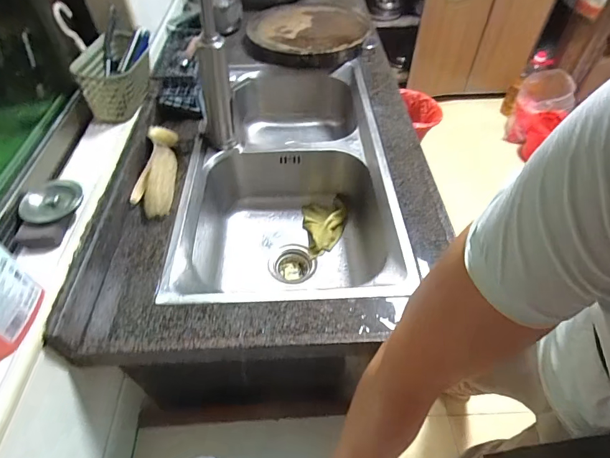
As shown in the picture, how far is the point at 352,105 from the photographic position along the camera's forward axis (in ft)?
3.460

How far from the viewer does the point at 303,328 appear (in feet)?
1.710

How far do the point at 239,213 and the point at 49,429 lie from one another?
1.705 ft

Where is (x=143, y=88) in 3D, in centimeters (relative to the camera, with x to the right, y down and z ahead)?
(-33.3, -29.1, 77.7)

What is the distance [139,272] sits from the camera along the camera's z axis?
58.0cm

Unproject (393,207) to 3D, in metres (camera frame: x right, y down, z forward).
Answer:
(0.166, -0.040, 0.707)

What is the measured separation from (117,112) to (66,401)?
49.4 centimetres

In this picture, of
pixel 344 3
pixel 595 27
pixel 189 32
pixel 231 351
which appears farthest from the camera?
pixel 595 27

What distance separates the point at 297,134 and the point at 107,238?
0.663 metres

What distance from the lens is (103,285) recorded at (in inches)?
22.14

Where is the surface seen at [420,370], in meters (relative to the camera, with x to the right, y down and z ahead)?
(0.098, 0.121, 0.321)

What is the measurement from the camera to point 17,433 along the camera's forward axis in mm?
478

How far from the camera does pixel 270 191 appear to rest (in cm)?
88.6

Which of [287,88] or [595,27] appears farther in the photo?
[595,27]

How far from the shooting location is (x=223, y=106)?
0.739 metres

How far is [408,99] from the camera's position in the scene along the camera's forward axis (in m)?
1.039

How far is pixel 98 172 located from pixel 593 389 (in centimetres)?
74.6

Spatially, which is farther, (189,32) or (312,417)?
(189,32)

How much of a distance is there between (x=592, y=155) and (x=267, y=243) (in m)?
0.717

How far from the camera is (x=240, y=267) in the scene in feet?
2.689

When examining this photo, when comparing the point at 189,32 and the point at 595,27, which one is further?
the point at 595,27

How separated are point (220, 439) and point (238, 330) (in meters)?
0.316

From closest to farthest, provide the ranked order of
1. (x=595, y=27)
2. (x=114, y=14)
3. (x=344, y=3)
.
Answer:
(x=114, y=14) → (x=344, y=3) → (x=595, y=27)
